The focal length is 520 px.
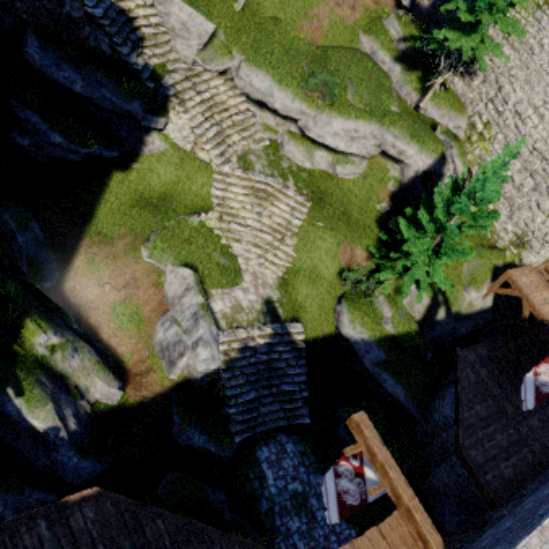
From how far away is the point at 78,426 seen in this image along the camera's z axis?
53.4ft

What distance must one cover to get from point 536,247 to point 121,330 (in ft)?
67.3

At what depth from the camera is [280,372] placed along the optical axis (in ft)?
66.6

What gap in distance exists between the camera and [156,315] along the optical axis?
19.7m

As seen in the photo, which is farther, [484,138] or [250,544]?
[484,138]

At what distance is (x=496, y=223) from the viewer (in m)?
27.4

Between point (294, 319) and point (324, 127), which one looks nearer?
point (294, 319)

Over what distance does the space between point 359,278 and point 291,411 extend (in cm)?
660

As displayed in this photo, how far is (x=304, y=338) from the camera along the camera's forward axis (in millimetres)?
22158

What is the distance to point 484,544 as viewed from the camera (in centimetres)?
969

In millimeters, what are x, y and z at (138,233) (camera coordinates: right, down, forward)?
(-5095, -1417, 21092)

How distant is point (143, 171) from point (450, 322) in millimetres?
15758

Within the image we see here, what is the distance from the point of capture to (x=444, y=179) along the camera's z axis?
2561 centimetres

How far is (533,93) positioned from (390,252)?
11308mm

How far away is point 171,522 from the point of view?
1301cm

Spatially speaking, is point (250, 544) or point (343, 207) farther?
point (343, 207)

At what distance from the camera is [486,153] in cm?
2759

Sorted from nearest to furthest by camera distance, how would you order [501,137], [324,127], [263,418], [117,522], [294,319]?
[117,522] < [263,418] < [294,319] < [324,127] < [501,137]

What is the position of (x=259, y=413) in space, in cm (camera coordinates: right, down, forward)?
(-54, 543, 1965)

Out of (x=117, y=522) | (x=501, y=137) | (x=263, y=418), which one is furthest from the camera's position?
(x=501, y=137)

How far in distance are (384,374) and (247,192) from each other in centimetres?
968

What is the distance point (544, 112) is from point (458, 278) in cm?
910

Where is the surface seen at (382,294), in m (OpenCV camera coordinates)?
(4.96, 1.02, 23.24)
